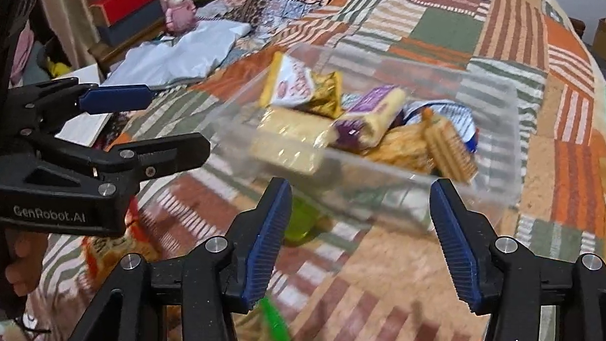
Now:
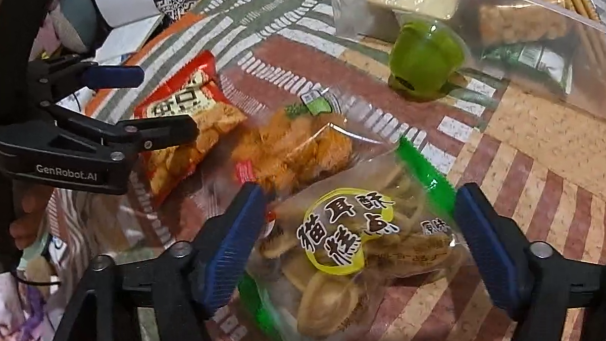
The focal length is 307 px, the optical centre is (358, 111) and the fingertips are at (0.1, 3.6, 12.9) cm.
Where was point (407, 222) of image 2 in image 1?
out of view
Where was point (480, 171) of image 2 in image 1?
[328, 310]
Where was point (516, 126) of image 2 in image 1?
[369, 268]
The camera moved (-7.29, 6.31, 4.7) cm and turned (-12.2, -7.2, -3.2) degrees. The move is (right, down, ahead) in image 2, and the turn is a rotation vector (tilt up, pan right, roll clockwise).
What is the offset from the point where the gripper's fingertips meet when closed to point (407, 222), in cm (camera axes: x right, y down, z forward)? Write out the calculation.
Match in image 1: out of view, so can't triangulate
Depth by eye ≈ 11.6 cm
Right of the camera ≈ 2.0 cm
Down from the camera ≈ 4.4 cm
Offset = (right, down, depth) − fingertips = (2.0, 4.4, 11.6) − (0.1, 3.6, 12.9) = (1.9, 0.8, -1.3) cm
Between the fingers? yes
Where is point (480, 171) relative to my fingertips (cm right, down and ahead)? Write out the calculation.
Match in image 1: (328, 310)
Lens distortion: too large to triangulate
Depth by eye ≈ 16.3 cm
Right of the camera ≈ 7.0 cm
Down from the camera ≈ 3.4 cm
Offset = (right, down, depth) − fingertips = (7.0, 3.4, 16.3) − (0.1, 3.6, 12.9) = (6.9, -0.2, 3.4) cm
Between the fingers? no
